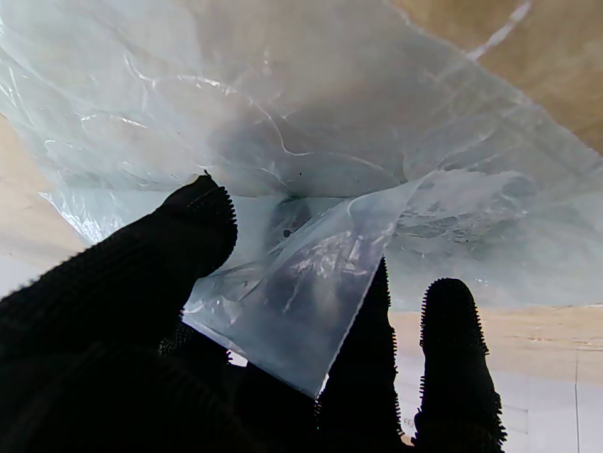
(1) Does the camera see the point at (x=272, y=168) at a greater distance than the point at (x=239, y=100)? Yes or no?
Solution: yes
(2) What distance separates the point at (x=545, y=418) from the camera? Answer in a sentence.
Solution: By my estimate, the point at (x=545, y=418) is 42.6 cm from the camera.
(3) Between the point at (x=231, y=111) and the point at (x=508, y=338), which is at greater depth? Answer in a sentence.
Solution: Of the point at (x=231, y=111) and the point at (x=508, y=338), the one farther from the camera is the point at (x=508, y=338).
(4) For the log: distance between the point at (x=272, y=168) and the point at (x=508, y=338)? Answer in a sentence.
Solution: The distance of the point at (x=272, y=168) from the point at (x=508, y=338) is about 25.3 cm.
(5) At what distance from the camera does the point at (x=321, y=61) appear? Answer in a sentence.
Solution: The distance from the camera to the point at (x=321, y=61) is 7.3 cm.
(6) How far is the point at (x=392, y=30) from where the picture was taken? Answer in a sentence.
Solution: The camera sees the point at (x=392, y=30) at a depth of 6.3 cm.
